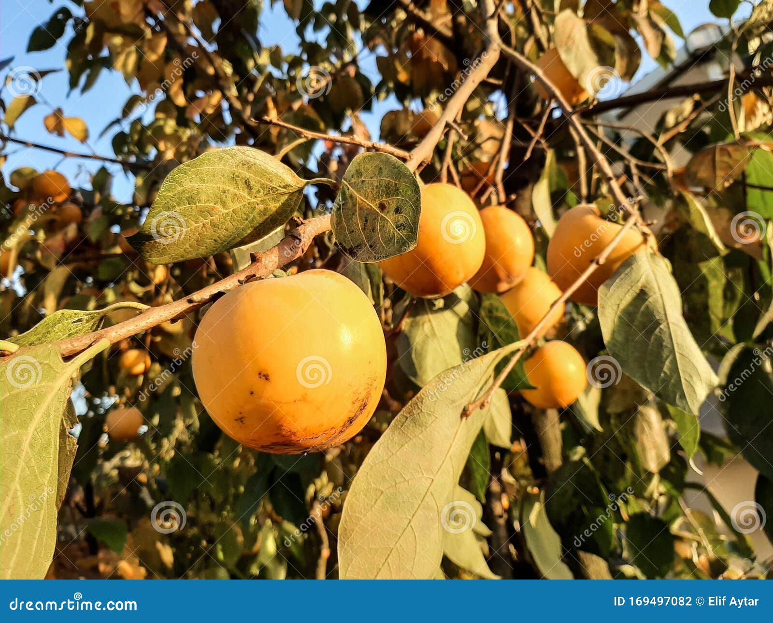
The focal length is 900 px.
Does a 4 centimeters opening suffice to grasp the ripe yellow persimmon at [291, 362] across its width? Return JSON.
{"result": false}

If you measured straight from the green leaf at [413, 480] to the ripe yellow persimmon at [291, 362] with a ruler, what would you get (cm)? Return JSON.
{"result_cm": 7.7}

